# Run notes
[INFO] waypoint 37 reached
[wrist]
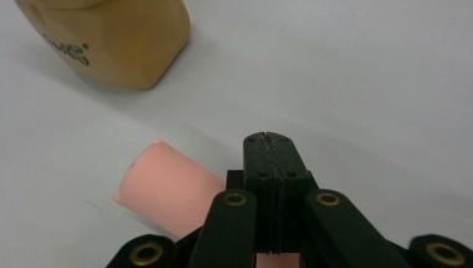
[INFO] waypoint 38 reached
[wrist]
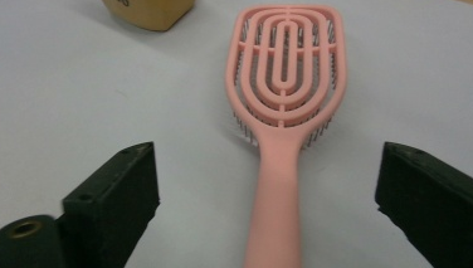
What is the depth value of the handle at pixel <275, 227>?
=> Roughly 98 mm.
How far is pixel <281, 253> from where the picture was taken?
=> I'd say 92 mm.
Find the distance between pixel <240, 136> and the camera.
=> I'd say 181 mm.
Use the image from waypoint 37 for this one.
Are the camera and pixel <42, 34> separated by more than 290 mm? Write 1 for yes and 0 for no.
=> 0
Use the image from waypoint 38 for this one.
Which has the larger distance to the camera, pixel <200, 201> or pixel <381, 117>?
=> It's pixel <381, 117>.
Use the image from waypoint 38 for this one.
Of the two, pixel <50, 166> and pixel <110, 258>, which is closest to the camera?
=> That would be pixel <110, 258>.
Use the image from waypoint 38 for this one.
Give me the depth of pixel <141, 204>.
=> Estimated at 83 mm.
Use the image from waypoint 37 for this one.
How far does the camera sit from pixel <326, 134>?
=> 138 mm.
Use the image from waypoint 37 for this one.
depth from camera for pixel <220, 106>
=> Estimated at 152 mm.
